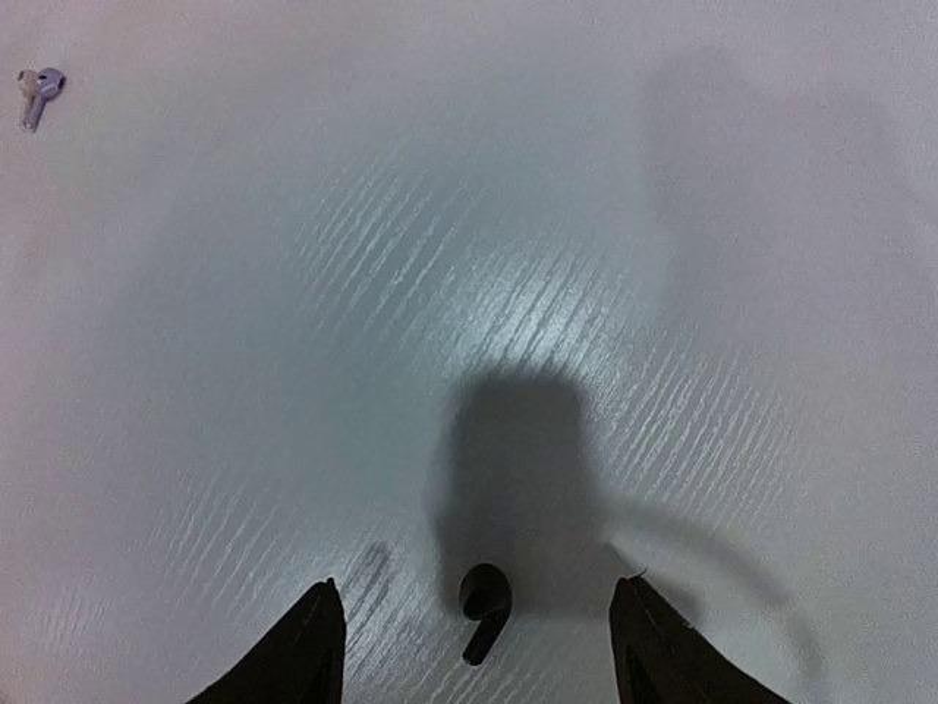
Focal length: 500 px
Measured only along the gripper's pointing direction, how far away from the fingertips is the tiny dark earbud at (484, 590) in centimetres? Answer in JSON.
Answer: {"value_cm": 2.2}
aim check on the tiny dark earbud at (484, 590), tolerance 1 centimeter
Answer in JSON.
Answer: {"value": false}
